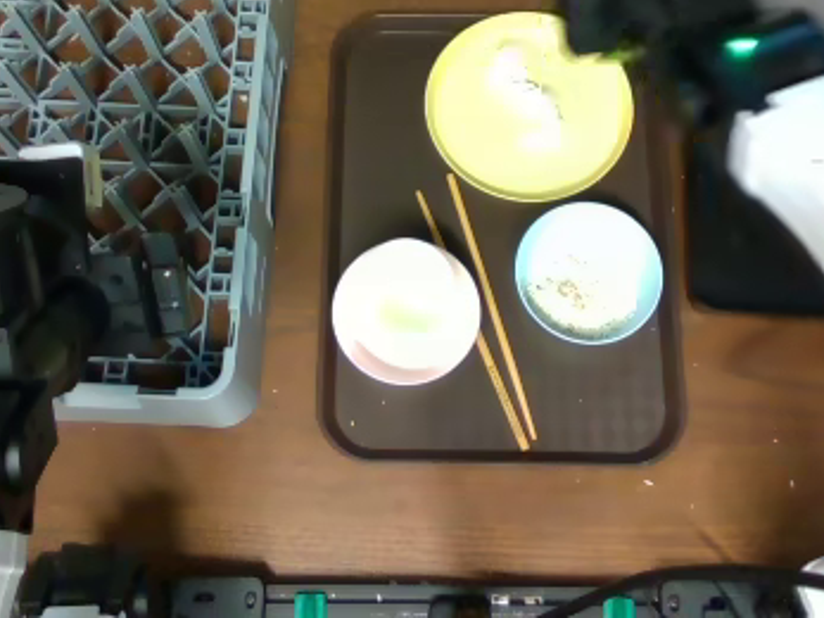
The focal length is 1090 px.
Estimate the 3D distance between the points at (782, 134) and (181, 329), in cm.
36.5
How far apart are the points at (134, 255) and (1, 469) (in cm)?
17.6
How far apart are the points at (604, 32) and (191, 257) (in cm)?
31.3
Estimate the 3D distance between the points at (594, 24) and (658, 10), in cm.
9.5
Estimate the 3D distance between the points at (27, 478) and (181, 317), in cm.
18.0
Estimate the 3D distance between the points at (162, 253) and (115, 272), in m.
0.033
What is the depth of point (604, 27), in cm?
72.2
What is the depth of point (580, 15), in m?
0.717
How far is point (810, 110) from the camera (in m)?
0.524
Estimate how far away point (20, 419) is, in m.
0.498
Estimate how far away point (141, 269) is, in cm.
63.5
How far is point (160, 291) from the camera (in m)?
0.658
